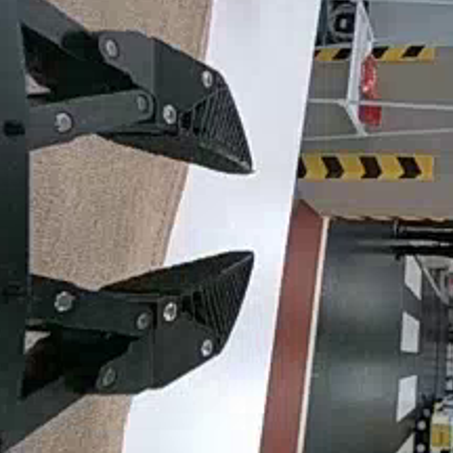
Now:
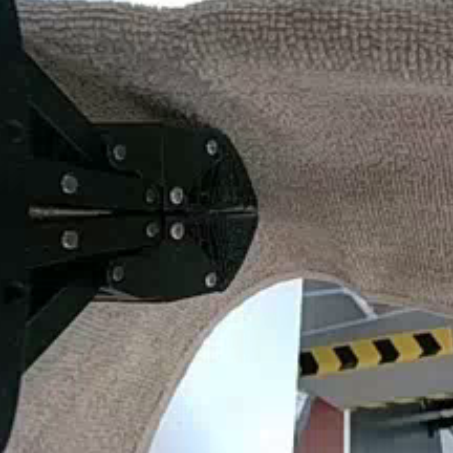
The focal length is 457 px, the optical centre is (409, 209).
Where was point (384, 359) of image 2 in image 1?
[367, 174]
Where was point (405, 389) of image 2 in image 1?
[384, 203]
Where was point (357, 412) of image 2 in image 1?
[335, 221]
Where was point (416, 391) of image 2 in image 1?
[391, 209]
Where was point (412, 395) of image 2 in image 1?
[388, 212]
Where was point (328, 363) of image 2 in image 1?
[315, 170]
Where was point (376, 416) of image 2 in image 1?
[351, 231]
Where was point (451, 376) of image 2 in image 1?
[426, 201]
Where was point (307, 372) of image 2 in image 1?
[299, 173]
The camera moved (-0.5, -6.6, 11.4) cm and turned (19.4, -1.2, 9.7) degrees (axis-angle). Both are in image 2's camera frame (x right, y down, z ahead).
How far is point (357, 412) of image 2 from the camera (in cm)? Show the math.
Same point in image 1: (335, 221)
Lens distortion: small
With the camera's turn undone = (335, 221) rotated by (-19.4, 1.2, -9.7) degrees = (357, 395)
Parallax in y = 395 - 412 = -17 px
Pixels from centre = 395 - 209 = 186 px
Depth = (focal length * move down - pixels from centre * move ahead) / parallax = (457 * (-6.6) - 186 * 11.4) / (-17) = (-3016.2 - 2120.4) / (-17) = -5136.6 / (-17) = 302.2 cm
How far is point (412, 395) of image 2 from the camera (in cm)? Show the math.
Same point in image 1: (388, 212)
Lens distortion: small
With the camera's turn undone = (388, 212) rotated by (-19.4, 1.2, -9.7) degrees = (411, 375)
Parallax in y = 375 - 395 = -20 px
Pixels from centre = 375 - 209 = 166 px
Depth = (focal length * move down - pixels from centre * move ahead) / parallax = (457 * (-6.6) - 166 * 11.4) / (-20) = (-3016.2 - 1892.4) / (-20) = -4908.6 / (-20) = 245.4 cm
